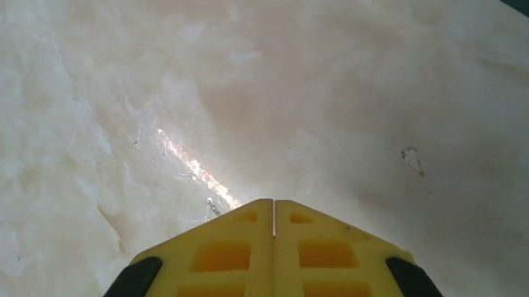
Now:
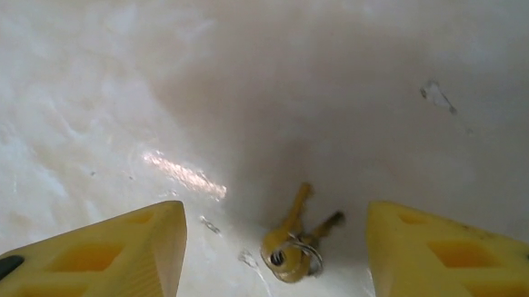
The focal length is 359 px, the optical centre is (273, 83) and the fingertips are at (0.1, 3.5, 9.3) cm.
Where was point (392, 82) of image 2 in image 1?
[381, 139]
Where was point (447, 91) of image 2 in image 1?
[422, 158]
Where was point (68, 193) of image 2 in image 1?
[113, 152]
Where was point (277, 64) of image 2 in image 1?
[299, 101]
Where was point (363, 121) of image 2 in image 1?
[352, 162]
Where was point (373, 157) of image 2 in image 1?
[351, 192]
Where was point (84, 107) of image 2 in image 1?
[144, 90]
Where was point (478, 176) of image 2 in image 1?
[428, 230]
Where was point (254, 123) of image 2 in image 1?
[270, 140]
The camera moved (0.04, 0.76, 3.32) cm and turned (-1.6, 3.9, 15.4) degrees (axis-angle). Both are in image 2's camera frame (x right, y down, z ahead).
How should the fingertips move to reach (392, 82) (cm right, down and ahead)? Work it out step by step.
Match in image 1: (381, 139)
Lens distortion: small
Without the rotation = (381, 139) rotated by (1.6, -3.9, -15.4) degrees = (364, 101)
Shift in x = 364 − 392 = -28 px
Pixels from centre = 364 − 273 = 91 px
Depth = (focal length × move right − pixels from centre × move ahead) ÷ shift = (359 × 0.04 − 91 × 3.32) ÷ (-28) = (14.36 − 302.12) ÷ (-28) = -287.76 ÷ (-28) = 10.3 cm
Right of the camera = (x − centre x) × depth ÷ focal length = (392 − 273) × 10.3 ÷ 359 = 3.4 cm
Down from the camera = (y − centre y) × depth ÷ focal length = (82 − 83) × 10.3 ÷ 359 = 0.0 cm
From the fingertips = (right, down, depth) − fingertips = (3.4, 0.0, 10.3) − (0.1, 3.5, 9.3) = (3.3, -3.5, 1.0) cm
Between the fingers? no
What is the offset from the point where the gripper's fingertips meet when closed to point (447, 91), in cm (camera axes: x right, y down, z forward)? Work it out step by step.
Match in image 1: (422, 158)
Lens distortion: small
Without the rotation = (422, 158) rotated by (1.6, -3.9, -15.4) degrees = (406, 108)
Shift in x = 406 − 447 = -41 px
Pixels from centre = 406 − 273 = 133 px
Depth = (focal length × move right − pixels from centre × move ahead) ÷ shift = (359 × 0.04 − 133 × 3.32) ÷ (-41) = (14.36 − 441.56) ÷ (-41) = -427.2 ÷ (-41) = 10.4 cm
Right of the camera = (x − centre x) × depth ÷ focal length = (447 − 273) × 10.4 ÷ 359 = 5.0 cm
Down from the camera = (y − centre y) × depth ÷ focal length = (91 − 83) × 10.4 ÷ 359 = 0.2 cm
From the fingertips = (right, down, depth) − fingertips = (5.0, 0.2, 10.4) − (0.1, 3.5, 9.3) = (4.9, -3.3, 1.1) cm
Between the fingers? no
